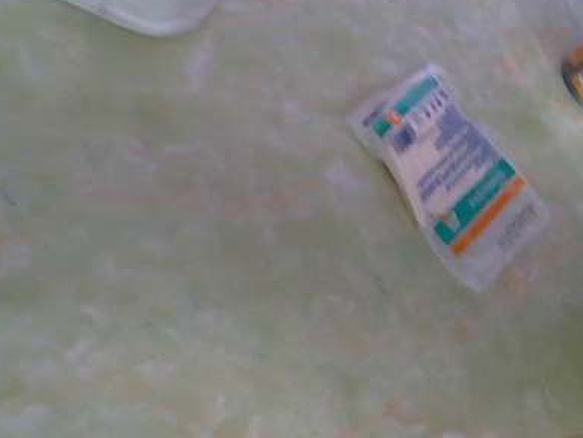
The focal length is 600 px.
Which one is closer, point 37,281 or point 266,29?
point 37,281

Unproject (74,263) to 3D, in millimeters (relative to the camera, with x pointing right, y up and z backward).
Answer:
(-97, -20, -258)

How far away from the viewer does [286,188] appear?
31.7cm

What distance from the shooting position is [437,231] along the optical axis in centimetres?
33.9

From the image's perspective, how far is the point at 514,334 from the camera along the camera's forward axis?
1.117 feet

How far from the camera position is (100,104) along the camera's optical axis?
0.956ft

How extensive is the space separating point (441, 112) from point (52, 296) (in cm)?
24.7

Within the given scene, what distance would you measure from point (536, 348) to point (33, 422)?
0.884ft

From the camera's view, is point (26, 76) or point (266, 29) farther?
point (266, 29)

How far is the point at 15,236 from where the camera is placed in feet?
0.827

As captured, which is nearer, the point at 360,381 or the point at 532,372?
the point at 360,381

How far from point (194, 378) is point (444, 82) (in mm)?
251

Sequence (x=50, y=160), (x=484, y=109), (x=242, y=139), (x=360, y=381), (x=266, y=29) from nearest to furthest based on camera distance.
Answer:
(x=50, y=160), (x=360, y=381), (x=242, y=139), (x=266, y=29), (x=484, y=109)

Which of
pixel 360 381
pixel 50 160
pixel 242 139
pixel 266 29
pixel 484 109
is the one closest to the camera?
pixel 50 160

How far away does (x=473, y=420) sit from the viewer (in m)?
0.310

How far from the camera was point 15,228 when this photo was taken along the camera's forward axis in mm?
253

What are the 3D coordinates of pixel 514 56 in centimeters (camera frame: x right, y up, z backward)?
(15.5, 11.3, -43.0)

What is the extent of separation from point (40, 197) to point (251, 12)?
0.551 feet

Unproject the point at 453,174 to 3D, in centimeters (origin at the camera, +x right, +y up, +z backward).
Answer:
(9.5, 2.6, -35.8)

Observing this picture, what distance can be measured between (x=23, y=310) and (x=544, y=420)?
0.275 m

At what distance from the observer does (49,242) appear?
0.842ft

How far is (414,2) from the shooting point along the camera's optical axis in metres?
0.409

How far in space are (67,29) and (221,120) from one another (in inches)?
3.57
